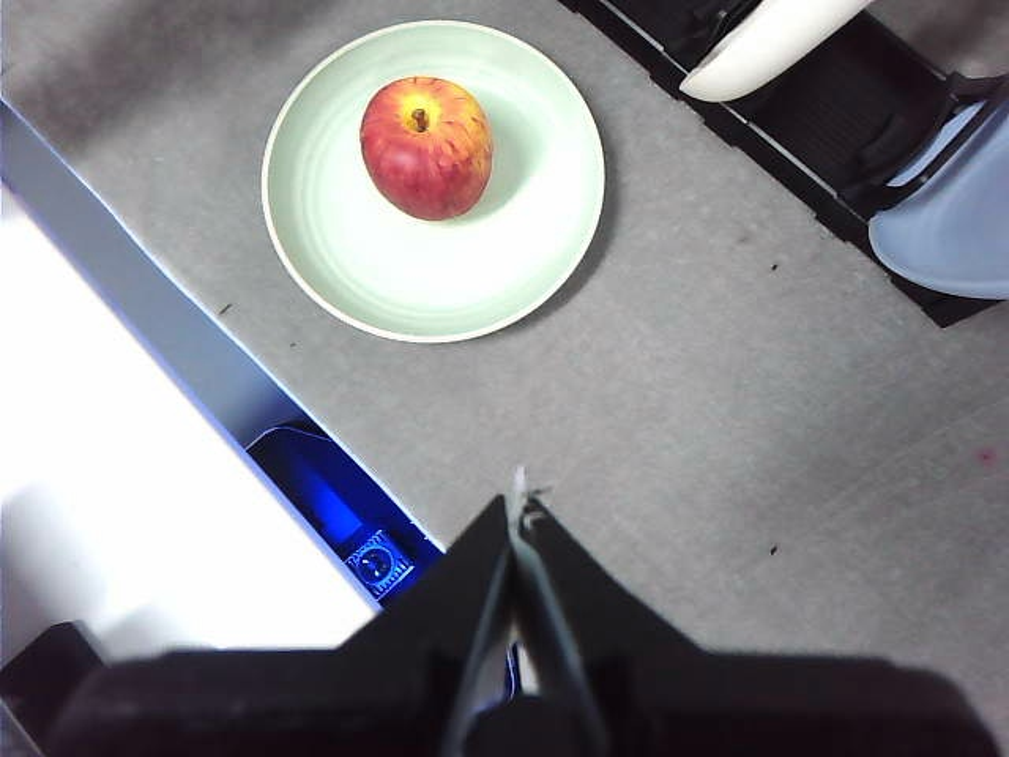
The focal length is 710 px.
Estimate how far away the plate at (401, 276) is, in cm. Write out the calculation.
Actual size: about 19.8 cm
Edge pixels: (262, 181), (603, 181)
Apparent size = 603 - 262 = 341 px
Depth = focal length * actual size / apparent size = 710 * 19.8 / 341 = 41.2 cm
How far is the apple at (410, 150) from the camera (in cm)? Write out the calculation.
Actual size: about 6.8 cm
Edge pixels: (365, 160), (490, 135)
Apparent size = sqrt((490 - 365)^2 + (160 - 135)^2) = 127 px
Depth = focal length * actual size / apparent size = 710 * 6.8 / 127 = 38.0 cm
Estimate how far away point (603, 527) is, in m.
0.40
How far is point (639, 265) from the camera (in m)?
0.43
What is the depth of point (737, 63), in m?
0.32
